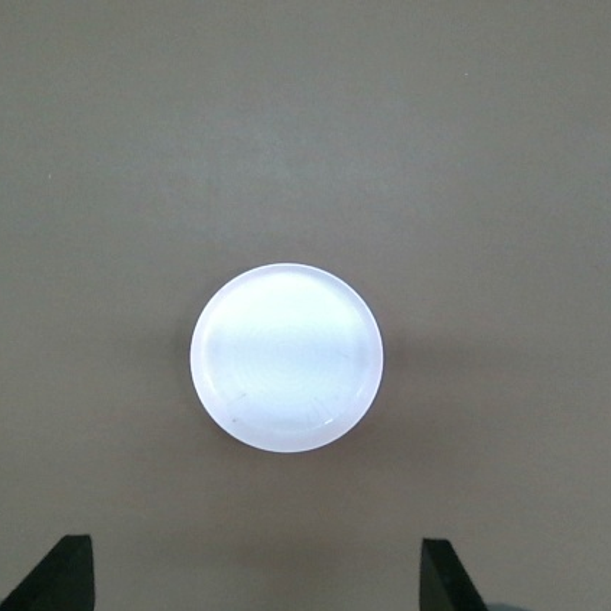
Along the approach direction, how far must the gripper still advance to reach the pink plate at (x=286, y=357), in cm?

38.7 cm.

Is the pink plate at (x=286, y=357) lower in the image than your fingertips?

No.

